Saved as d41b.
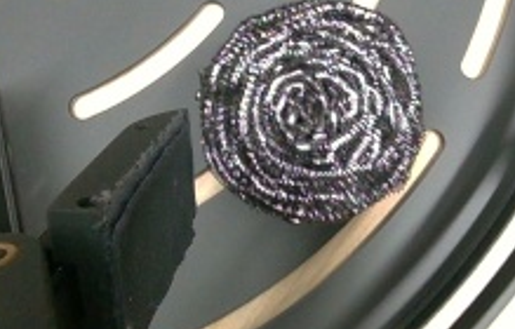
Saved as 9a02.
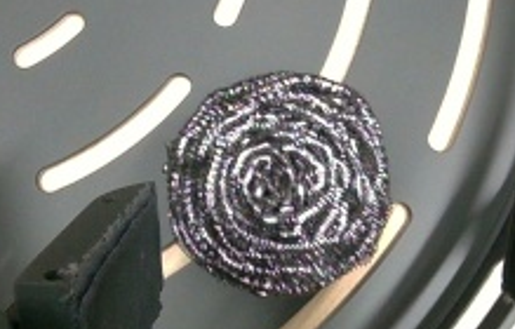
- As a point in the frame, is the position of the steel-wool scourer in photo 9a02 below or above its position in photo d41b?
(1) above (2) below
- (2)
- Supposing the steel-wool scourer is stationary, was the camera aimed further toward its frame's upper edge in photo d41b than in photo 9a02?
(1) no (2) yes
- (1)
